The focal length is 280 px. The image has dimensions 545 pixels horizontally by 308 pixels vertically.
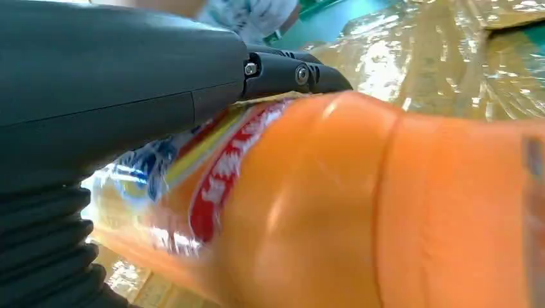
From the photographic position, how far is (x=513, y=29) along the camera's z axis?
203 millimetres

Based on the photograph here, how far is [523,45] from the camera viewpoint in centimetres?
18.9
